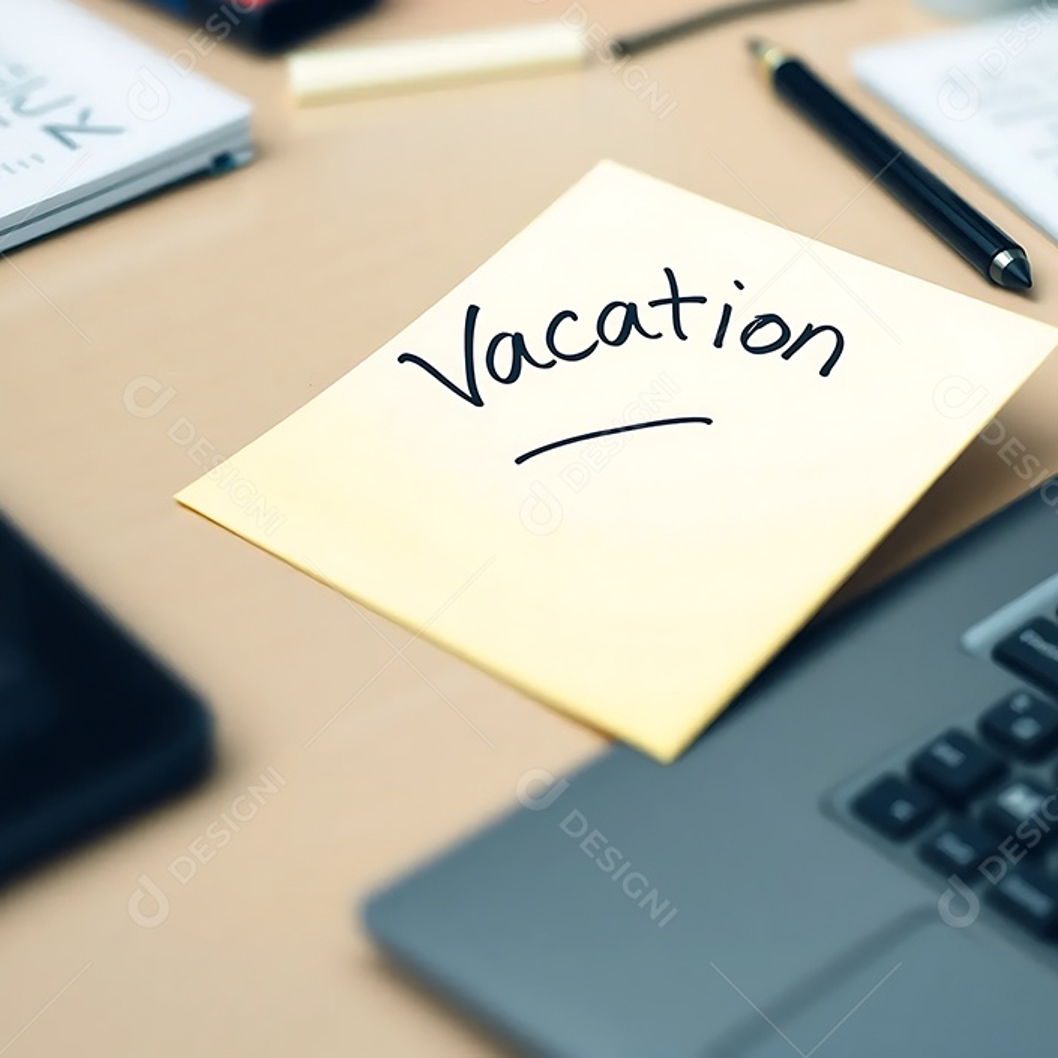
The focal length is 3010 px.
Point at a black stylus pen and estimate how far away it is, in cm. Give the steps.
Position in the image: (899, 170)
Edge pixels: (749, 44), (1028, 287)
Span in the image = √((1028 - 749)² + (287 - 44)²) = 370 px
Real span ≈ 6.0 cm
Depth = focal length · real span / span in the image = 3010 · 6.0 / 370 = 48.8 cm
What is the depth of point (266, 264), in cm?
47.4
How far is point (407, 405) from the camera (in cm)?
43.7
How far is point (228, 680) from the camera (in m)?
0.402
